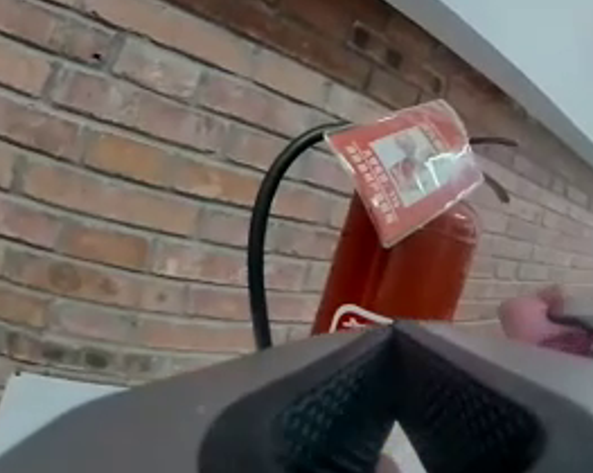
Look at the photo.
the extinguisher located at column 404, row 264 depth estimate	0.27 m
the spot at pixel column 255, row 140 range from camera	0.49 m
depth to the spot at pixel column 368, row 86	0.53 m
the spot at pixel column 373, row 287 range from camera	0.28 m
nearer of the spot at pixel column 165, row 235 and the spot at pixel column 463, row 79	The spot at pixel column 165, row 235
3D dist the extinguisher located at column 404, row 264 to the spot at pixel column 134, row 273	0.38 m
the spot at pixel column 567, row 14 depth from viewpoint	0.47 m
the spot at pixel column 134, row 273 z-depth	0.49 m
